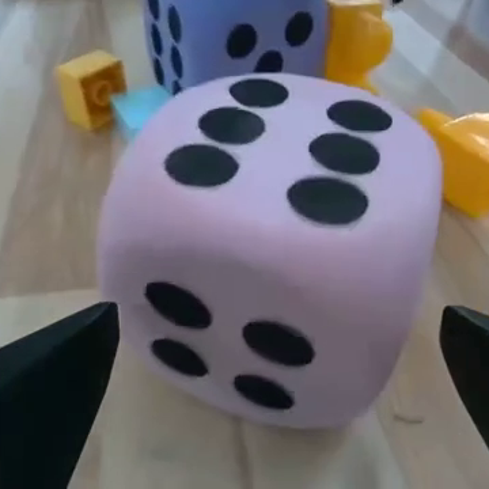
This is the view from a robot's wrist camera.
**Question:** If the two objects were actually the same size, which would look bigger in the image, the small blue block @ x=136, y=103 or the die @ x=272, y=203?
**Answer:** the die

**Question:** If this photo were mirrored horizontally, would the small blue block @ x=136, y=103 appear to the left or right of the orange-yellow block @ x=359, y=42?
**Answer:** right

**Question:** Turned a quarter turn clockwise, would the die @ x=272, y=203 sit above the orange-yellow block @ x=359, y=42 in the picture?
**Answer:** yes

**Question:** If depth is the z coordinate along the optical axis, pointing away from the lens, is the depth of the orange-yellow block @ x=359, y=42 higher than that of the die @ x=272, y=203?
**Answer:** yes

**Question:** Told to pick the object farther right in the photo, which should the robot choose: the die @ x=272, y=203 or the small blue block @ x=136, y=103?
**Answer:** the die

